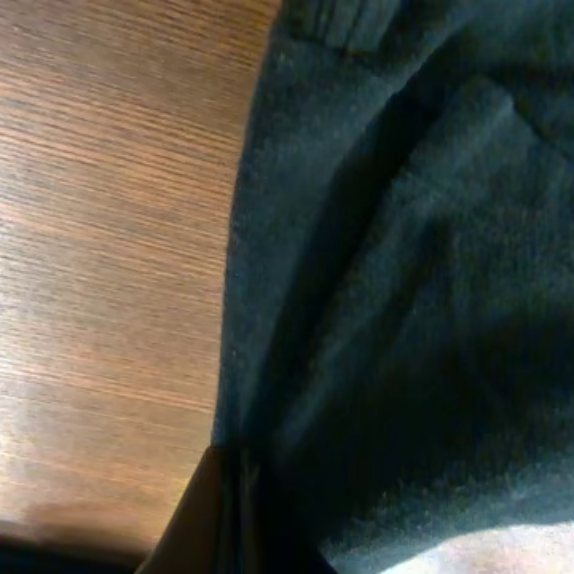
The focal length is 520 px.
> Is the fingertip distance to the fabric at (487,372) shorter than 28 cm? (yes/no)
yes
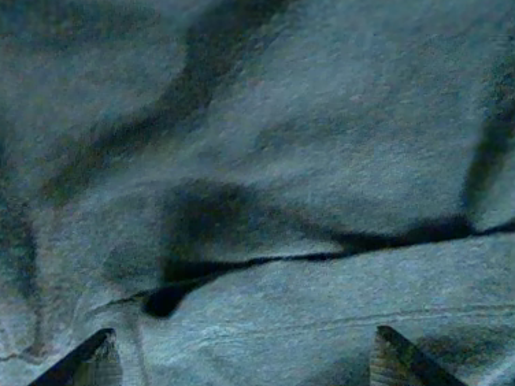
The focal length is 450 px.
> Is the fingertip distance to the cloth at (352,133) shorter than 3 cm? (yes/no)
no
